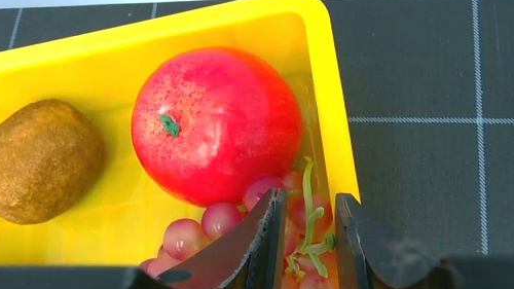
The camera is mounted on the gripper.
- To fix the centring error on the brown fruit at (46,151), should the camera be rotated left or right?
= left
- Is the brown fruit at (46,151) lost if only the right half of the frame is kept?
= yes
